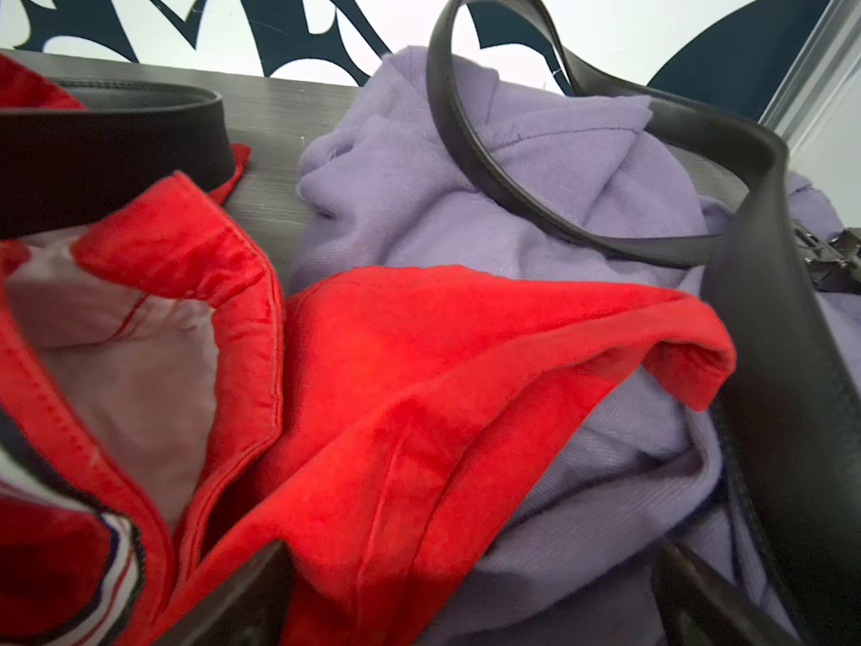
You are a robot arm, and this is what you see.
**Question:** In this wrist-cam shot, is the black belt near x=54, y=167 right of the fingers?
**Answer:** No

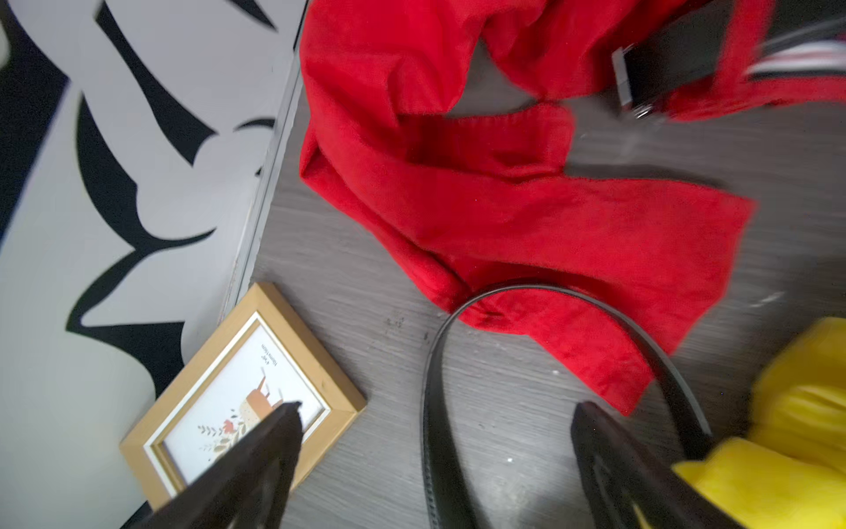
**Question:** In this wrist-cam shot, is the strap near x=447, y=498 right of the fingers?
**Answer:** Yes

